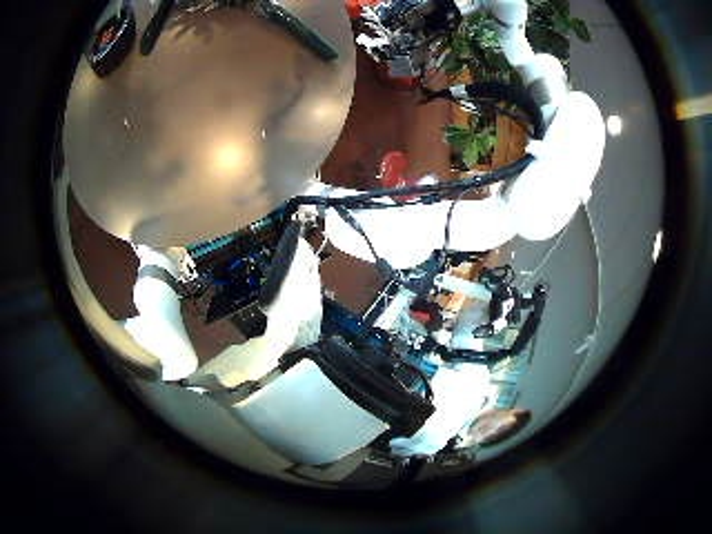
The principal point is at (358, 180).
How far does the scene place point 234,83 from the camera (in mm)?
261

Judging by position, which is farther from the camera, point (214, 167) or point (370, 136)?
point (370, 136)

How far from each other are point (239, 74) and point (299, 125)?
18.9cm

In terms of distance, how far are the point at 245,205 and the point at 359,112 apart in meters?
1.589

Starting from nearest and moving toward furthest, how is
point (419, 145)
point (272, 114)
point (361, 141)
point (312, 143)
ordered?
point (272, 114) < point (312, 143) < point (361, 141) < point (419, 145)

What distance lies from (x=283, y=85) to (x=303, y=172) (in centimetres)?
22.6

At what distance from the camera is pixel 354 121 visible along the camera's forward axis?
5.477ft

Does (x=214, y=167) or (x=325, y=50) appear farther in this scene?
(x=325, y=50)

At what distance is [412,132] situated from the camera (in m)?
2.821

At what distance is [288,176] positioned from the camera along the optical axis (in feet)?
1.324

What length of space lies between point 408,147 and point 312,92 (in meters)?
2.545

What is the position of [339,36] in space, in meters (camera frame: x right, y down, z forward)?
(-0.064, -0.465, 0.434)

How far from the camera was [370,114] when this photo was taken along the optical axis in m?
1.837

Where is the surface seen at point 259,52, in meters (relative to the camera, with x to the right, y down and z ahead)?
(-0.223, -0.287, 0.279)

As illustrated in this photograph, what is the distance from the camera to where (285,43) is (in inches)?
12.54

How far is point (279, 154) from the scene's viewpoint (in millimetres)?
376

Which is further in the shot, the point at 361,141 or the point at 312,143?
the point at 361,141

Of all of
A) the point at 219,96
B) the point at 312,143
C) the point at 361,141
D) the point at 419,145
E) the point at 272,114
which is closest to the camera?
the point at 219,96

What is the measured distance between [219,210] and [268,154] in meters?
0.163

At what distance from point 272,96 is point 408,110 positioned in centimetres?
263.6

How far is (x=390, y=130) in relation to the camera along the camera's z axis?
2.228 meters

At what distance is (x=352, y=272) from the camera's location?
6.876 ft

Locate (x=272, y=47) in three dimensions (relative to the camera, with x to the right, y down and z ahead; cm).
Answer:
(-20.2, -31.2, 29.8)
